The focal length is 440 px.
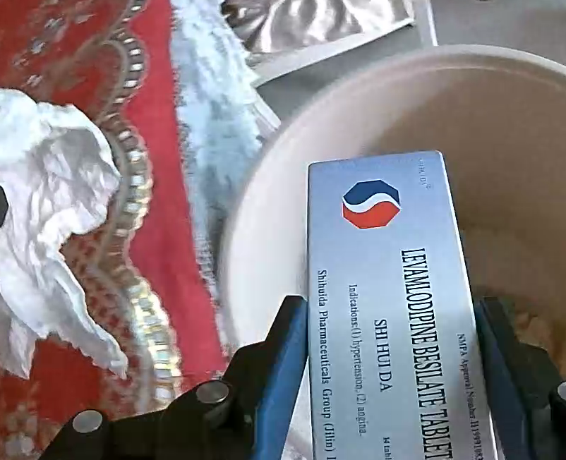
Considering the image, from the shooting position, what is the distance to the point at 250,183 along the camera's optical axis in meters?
0.26

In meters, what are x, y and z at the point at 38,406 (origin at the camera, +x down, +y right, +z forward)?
(0.104, -0.151, 0.216)

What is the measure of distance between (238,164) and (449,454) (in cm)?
32.3

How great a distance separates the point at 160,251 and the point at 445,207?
16.2 centimetres

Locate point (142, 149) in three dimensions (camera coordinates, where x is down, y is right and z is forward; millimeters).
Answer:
(-48, -90, 262)

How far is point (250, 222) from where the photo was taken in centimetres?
26.3

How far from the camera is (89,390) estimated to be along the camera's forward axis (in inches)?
7.98

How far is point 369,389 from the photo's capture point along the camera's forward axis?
10.2cm

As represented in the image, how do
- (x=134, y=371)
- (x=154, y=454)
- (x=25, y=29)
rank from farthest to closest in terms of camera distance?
(x=25, y=29) → (x=134, y=371) → (x=154, y=454)

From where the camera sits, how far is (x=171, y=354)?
20.6cm

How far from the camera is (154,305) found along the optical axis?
217mm

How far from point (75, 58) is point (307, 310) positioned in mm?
343

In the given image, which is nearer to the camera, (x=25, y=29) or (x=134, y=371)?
(x=134, y=371)

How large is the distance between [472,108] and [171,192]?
0.677ft

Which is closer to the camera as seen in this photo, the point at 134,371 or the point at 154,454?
the point at 154,454

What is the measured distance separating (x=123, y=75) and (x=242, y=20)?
0.50 meters

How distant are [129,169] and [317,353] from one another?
187 millimetres

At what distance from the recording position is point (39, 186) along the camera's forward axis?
5.96 inches

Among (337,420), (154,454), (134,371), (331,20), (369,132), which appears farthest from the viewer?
(331,20)

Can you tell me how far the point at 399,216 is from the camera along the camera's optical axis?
4.98 inches

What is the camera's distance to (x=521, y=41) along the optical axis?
99.7cm

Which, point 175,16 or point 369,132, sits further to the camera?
point 175,16

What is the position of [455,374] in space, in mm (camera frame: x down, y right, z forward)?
(36, 41, 97)
